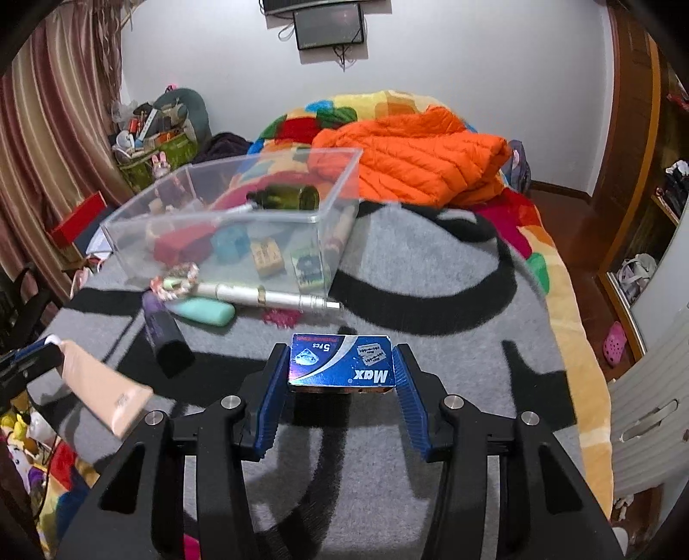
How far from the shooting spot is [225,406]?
72 millimetres

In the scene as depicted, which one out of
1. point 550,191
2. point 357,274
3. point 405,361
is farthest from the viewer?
point 550,191

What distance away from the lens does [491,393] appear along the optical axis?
0.129m

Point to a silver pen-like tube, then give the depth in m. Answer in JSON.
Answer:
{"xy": [266, 297], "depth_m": 0.177}

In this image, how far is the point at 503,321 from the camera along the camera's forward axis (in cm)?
16.7

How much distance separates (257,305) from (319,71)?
173.4cm

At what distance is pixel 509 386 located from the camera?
13.0 cm

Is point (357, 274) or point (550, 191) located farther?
point (550, 191)

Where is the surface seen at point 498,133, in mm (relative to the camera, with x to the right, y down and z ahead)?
(1100, -1049, 1358)

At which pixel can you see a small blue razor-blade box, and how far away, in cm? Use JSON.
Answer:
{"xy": [342, 360], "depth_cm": 11.5}

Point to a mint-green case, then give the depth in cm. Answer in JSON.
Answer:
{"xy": [202, 311], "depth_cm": 17.8}

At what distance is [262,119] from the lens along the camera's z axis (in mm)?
1523

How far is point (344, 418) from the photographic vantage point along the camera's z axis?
5.12 inches

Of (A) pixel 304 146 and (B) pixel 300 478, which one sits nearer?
(B) pixel 300 478

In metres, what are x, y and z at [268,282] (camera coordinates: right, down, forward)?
(-0.053, -0.003, 0.197)

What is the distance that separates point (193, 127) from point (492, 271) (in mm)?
1956

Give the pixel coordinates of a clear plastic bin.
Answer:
(232, 216)

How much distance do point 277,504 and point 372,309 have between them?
0.459 feet

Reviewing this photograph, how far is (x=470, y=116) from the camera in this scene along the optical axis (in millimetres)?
1332

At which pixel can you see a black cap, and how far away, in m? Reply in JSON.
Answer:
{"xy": [165, 336], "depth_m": 0.145}

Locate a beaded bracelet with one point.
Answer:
(178, 278)

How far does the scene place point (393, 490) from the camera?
98mm

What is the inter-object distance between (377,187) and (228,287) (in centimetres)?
36.0
